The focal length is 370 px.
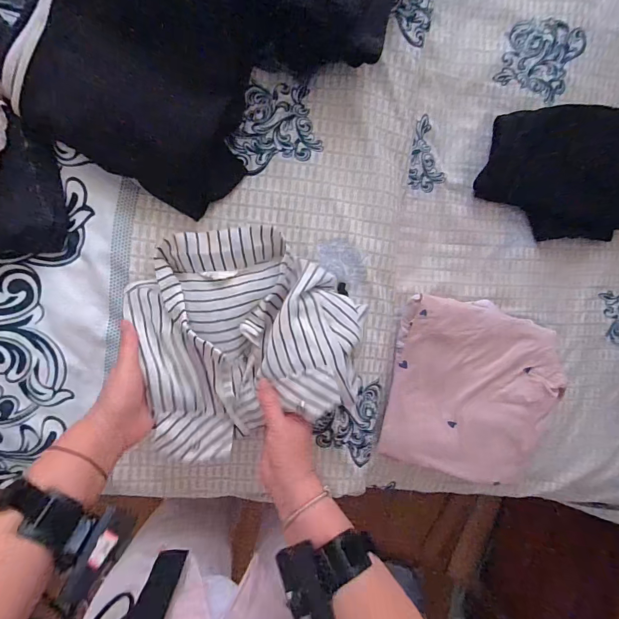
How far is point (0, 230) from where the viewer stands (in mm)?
426

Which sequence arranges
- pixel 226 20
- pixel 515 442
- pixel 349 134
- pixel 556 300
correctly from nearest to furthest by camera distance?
pixel 226 20, pixel 349 134, pixel 515 442, pixel 556 300

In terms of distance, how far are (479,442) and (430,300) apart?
239 millimetres

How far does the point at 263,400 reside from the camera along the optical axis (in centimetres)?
42.6

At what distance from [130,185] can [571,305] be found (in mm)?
734

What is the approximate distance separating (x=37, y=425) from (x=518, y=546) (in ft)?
3.908

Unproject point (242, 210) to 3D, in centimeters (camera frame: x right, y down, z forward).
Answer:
(-9.1, -13.5, 50.5)

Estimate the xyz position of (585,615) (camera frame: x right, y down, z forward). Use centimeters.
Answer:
(67.6, 74.8, 90.4)

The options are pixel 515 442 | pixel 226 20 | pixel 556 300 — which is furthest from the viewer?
pixel 556 300

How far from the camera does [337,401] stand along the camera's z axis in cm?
41.7

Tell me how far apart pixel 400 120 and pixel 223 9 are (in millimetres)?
264

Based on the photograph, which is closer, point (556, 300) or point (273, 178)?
point (273, 178)

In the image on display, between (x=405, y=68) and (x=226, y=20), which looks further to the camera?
(x=405, y=68)

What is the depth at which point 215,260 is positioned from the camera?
1.435 feet

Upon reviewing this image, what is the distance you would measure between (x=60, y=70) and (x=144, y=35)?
0.105 meters

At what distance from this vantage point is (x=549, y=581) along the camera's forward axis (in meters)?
0.959

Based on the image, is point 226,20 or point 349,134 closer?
point 226,20

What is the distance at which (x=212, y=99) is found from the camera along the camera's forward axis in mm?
468

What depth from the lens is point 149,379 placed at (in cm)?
41.0

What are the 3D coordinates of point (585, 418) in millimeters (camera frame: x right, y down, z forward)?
(493, 195, 660)

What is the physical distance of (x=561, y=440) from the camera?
0.675 m

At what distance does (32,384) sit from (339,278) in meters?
0.418

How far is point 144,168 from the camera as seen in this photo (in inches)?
18.76
